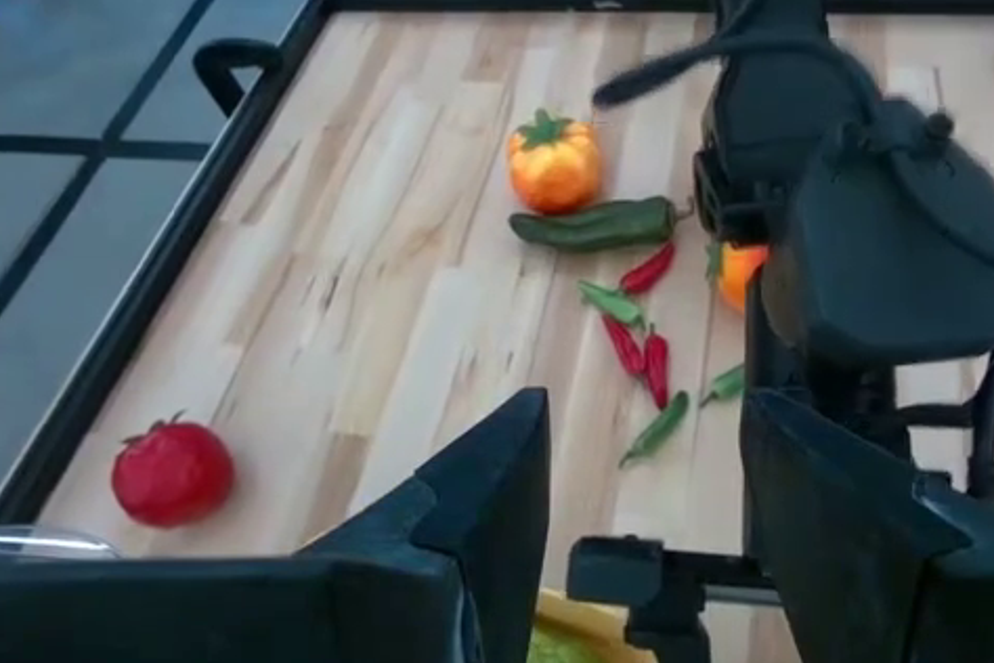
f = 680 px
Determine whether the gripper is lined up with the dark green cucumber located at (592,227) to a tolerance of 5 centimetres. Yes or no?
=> No.
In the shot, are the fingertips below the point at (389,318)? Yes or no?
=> Yes.
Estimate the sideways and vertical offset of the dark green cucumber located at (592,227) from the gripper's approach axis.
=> Left: 0.5 centimetres, then down: 6.6 centimetres.
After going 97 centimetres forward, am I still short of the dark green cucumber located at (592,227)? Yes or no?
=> No.
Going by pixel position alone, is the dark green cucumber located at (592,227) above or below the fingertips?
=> Above.
